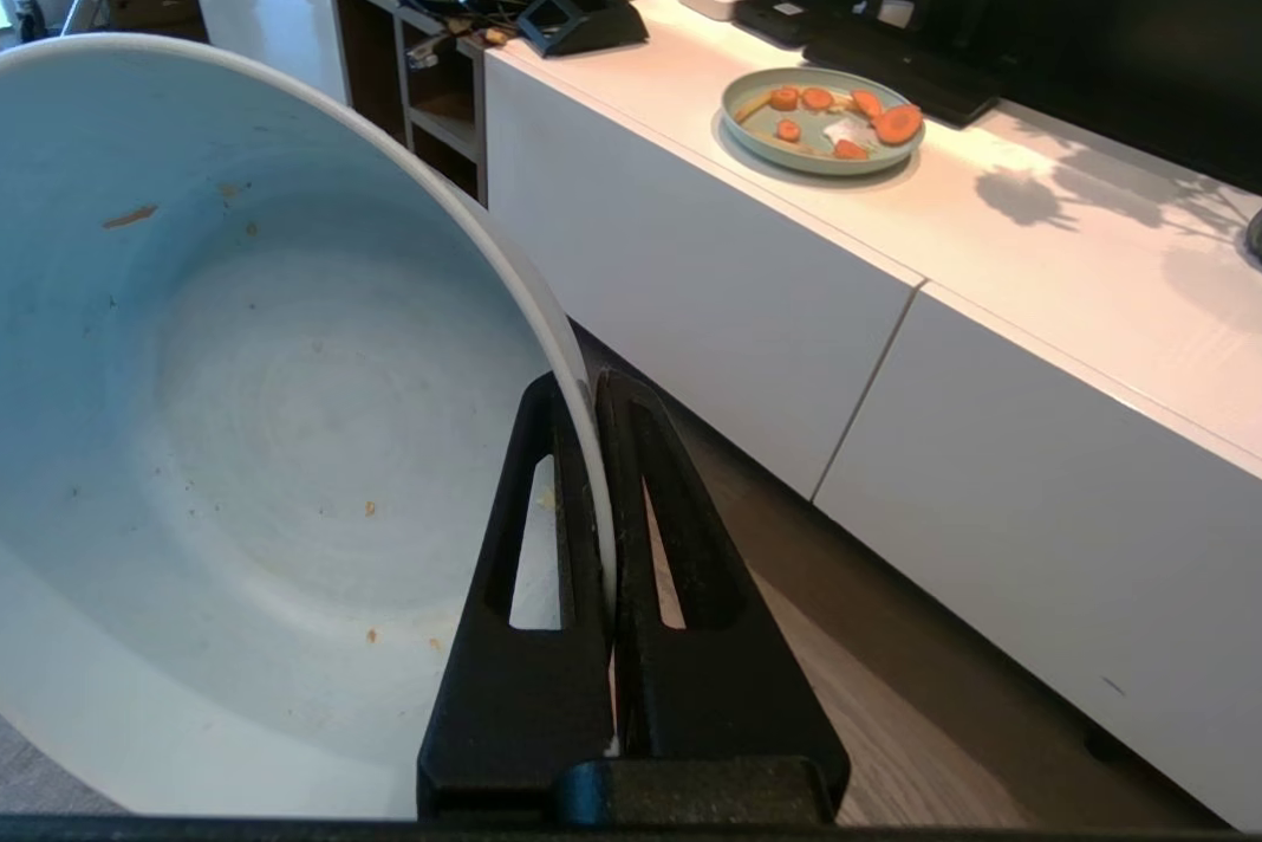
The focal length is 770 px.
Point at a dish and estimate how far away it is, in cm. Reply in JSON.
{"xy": [833, 104], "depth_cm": 78.7}
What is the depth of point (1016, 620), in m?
0.684
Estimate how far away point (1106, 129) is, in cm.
78.2
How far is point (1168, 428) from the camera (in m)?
0.514
